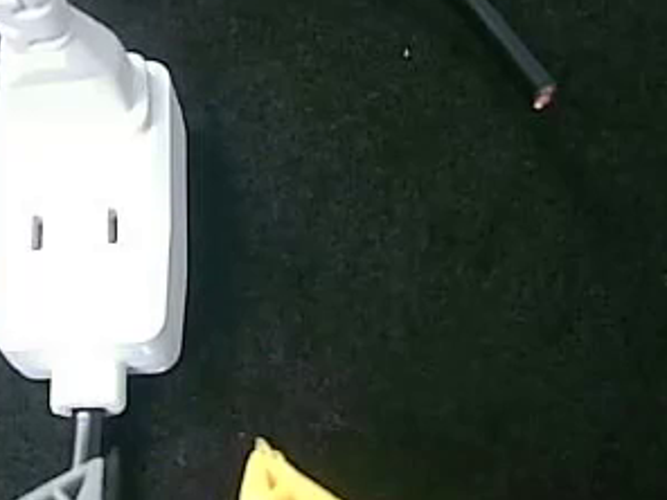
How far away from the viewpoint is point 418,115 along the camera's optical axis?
189 mm

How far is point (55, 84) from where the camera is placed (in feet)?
0.495

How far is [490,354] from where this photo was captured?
172 millimetres

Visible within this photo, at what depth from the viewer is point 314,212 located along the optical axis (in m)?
0.181

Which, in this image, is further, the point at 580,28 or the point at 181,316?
the point at 580,28

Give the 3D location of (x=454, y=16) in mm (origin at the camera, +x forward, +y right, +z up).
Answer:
(197, 21, 42)

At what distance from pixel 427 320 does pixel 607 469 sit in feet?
0.116

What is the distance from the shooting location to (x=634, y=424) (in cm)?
16.9

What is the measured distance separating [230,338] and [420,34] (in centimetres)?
6.8

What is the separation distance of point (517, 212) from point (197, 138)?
0.188 feet

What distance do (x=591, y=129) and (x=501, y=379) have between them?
0.048m

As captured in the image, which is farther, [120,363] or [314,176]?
[314,176]

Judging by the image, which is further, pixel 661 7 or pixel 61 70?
pixel 661 7

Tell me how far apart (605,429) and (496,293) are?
27 mm

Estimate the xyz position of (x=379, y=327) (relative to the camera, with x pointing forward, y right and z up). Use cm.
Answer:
(17.3, 0.8, -1.3)

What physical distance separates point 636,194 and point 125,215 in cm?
8.7

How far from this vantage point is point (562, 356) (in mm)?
173

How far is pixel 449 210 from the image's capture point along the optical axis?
7.17 inches

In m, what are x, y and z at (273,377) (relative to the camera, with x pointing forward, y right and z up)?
(0.169, -0.010, -0.021)

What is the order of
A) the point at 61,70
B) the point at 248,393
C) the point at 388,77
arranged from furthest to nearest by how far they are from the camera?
the point at 388,77 > the point at 248,393 > the point at 61,70

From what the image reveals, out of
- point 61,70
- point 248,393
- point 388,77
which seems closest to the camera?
point 61,70

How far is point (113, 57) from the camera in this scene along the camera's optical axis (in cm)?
15.1

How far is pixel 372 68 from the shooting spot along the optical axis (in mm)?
193
